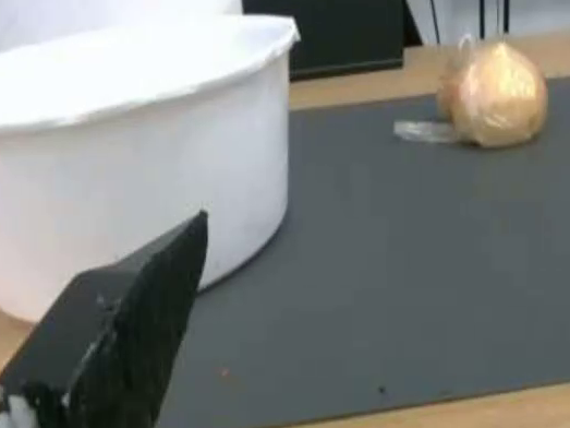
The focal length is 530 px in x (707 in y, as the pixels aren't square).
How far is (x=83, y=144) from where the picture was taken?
25.2 cm

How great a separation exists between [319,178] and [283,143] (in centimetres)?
8.2

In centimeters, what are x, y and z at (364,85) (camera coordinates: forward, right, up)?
(63.3, 9.8, 11.6)

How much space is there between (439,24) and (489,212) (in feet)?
9.397

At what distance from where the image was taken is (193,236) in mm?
126

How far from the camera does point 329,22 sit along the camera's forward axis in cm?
67.4

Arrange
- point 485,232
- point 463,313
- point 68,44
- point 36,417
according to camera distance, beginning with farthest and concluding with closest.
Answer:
1. point 68,44
2. point 485,232
3. point 463,313
4. point 36,417

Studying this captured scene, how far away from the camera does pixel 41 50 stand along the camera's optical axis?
1.402 feet

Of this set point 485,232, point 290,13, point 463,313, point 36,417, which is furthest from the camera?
point 290,13

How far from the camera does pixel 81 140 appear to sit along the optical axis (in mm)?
251

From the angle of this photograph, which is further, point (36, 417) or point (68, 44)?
point (68, 44)

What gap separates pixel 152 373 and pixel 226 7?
29.29 inches

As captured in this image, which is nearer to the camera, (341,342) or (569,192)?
(341,342)

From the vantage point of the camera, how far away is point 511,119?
1.294ft

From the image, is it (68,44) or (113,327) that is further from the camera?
(68,44)

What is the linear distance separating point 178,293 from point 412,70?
59.7cm

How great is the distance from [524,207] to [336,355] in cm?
16.1

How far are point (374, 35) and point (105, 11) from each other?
0.400 metres

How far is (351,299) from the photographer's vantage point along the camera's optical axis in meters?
0.276

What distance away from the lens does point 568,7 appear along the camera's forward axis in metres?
2.862

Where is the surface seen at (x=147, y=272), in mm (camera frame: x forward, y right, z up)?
(106, -25, -8)

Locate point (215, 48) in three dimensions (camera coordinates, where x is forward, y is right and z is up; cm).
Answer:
(43.3, -5.2, 9.7)

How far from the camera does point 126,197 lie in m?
0.267
